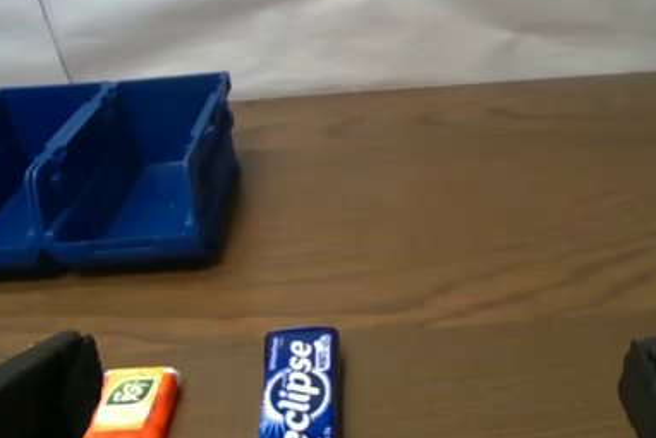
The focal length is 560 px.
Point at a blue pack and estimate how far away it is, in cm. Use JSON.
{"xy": [303, 389], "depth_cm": 26.5}
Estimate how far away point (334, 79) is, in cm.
61.1
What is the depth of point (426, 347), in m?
0.312
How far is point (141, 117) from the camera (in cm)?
47.7
